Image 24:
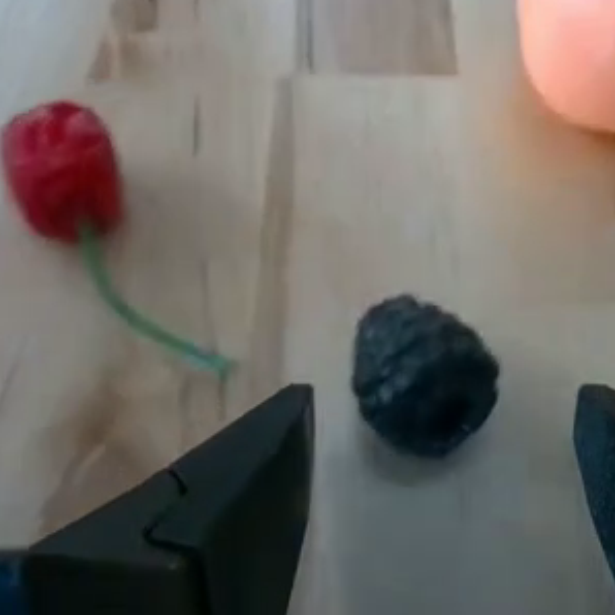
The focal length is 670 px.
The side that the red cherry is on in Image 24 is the left.
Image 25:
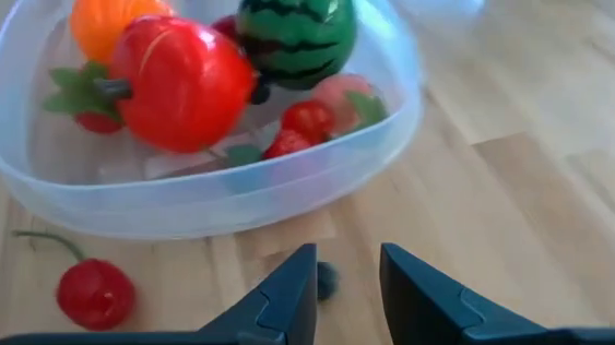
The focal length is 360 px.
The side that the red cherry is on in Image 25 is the left.
